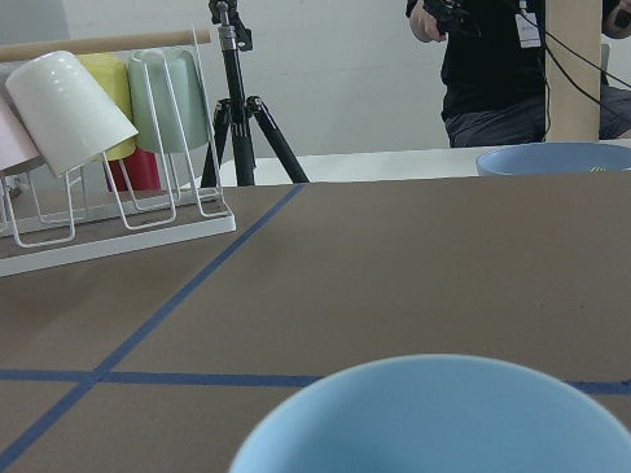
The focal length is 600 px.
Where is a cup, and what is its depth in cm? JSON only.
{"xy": [166, 87], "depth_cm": 52.8}
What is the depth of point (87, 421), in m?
0.282
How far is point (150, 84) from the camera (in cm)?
52.4
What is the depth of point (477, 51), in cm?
156.0
